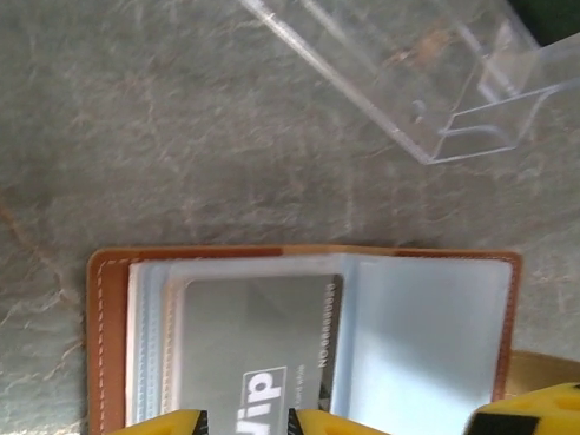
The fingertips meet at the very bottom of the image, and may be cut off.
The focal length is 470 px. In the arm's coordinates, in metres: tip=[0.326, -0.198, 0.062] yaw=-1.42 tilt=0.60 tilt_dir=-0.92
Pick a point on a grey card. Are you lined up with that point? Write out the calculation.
Grey card: pixel (251, 351)
Spot straight below the gripper: (177, 367)
Offset right in the image ≈ 0.022 m
Offset up in the image ≈ 0.000 m
Image right, in the arm's axes = (cos(yaw), sin(yaw)) = (cos(-1.42), sin(-1.42)) = (0.150, -0.989)
Image up, in the arm's axes = (-sin(yaw), cos(yaw)) = (0.989, 0.150)
Move = offset right * image right + offset up * image up = 0.022 * (0.150, -0.989) + 0.000 * (0.989, 0.150) = (0.003, -0.022) m
New position = tip + move = (0.326, -0.198) + (0.003, -0.022) = (0.329, -0.220) m
Length of the move = sqrt(0.003^2 + (-0.022)^2) = 0.022 m
Lined up (within 0.02 m)? 0.022 >= 0.02, so no
